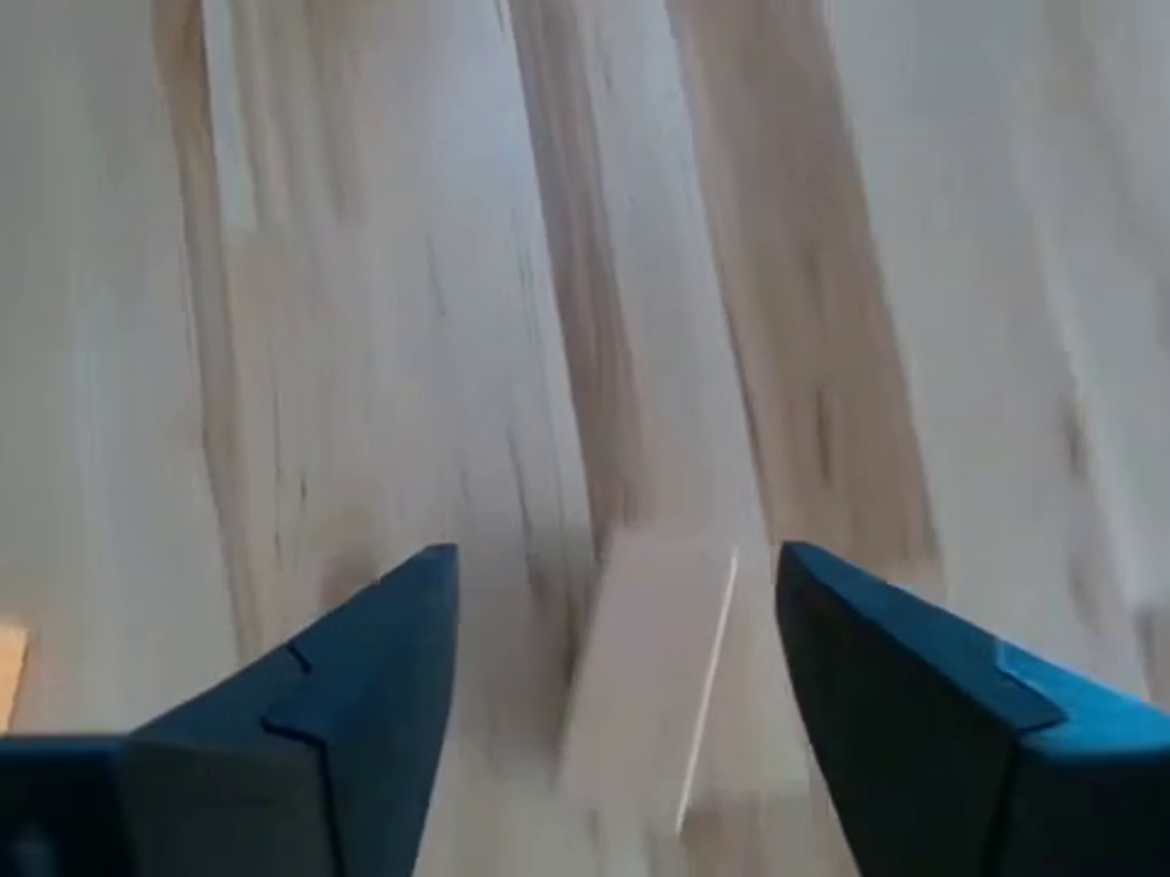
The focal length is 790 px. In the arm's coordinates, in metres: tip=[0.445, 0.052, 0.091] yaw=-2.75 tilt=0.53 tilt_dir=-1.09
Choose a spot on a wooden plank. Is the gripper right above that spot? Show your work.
Wooden plank: pixel (664, 600)
Spot straight below the gripper: (613, 576)
Offset right in the image ~ 0.013 m
Offset up in the image ~ -0.005 m
Image right, in the arm's axes = (cos(yaw), sin(yaw)) = (cos(-2.75), sin(-2.75)) = (-0.924, -0.382)
Image up, in the arm's axes = (-sin(yaw), cos(yaw)) = (0.382, -0.924)
Move = offset right * image right + offset up * image up = 0.013 * (-0.924, -0.382) + (-0.005) * (0.382, -0.924) = (-0.014, 0.000) m
Target = tip + move = (0.445, 0.052) + (-0.014, 0.000) = (0.431, 0.052) m
Distance to move = sqrt((-0.014)**2 + 0.000**2) = 0.014 m
Lined up (within 0.02 m)? 0.014 < 0.02, so yes
